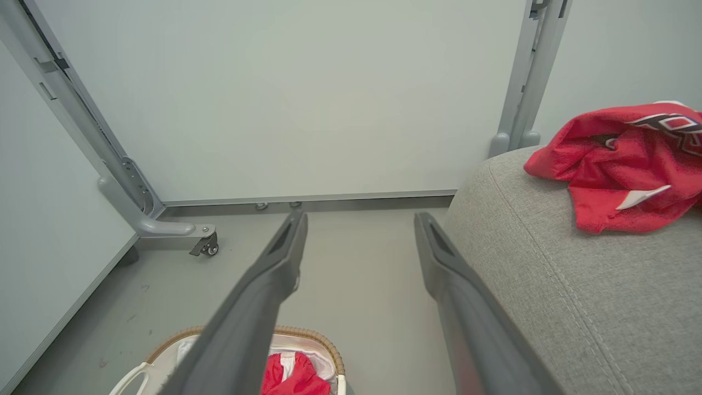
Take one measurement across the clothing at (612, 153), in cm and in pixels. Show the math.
Actual size ≈ 10.6 cm
Endpoints: (612, 107), (614, 229)
Apparent size = sqrt((614 - 612)^2 + (229 - 107)^2) = 122 px
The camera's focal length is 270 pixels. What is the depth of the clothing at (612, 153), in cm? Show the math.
Depth = focal length * actual size / apparent size = 270 * 10.6 / 122 = 23.5 cm
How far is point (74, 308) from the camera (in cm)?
53.7
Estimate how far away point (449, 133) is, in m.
0.635
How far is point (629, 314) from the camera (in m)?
0.181
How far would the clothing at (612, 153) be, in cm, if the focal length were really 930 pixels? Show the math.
Depth = focal length * actual size / apparent size = 930 * 10.6 / 122 = 80.8 cm
